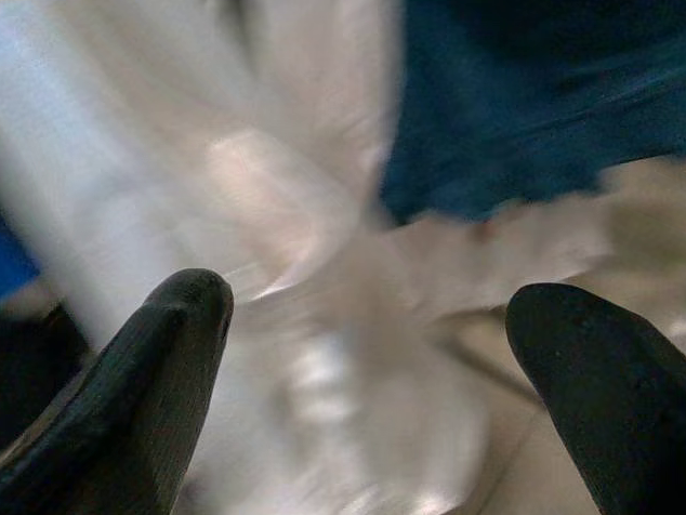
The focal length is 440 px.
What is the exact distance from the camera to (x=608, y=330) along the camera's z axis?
0.07 metres

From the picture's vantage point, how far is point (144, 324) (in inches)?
2.87

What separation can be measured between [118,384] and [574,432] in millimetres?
78

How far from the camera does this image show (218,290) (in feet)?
0.30

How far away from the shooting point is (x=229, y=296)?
0.335 feet

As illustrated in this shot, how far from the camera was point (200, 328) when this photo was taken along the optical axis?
0.08 meters

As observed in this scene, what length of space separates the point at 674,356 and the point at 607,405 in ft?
0.04

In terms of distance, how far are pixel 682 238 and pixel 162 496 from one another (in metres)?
1.01

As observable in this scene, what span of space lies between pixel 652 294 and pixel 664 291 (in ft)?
0.07

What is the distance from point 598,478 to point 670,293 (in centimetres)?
98.6

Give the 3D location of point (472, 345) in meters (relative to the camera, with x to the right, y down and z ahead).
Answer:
(0.249, 0.170, 0.846)

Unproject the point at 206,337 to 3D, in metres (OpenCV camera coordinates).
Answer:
(-0.026, 0.015, 0.082)

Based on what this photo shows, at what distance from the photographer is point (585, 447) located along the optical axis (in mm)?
78

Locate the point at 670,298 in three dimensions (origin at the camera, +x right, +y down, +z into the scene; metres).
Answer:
(0.642, 0.080, 0.858)

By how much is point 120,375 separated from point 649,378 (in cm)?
7.4

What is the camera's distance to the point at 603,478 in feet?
0.24

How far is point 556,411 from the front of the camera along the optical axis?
3.42 inches

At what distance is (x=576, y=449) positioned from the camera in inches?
3.21
